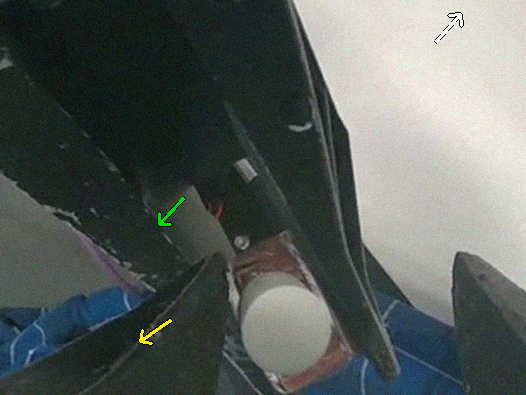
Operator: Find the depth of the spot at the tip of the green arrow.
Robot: 15.2 centimetres
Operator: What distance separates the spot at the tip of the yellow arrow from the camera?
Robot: 9.7 centimetres
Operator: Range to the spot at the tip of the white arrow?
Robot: 57.1 centimetres
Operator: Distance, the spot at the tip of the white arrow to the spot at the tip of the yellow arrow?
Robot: 54.3 centimetres
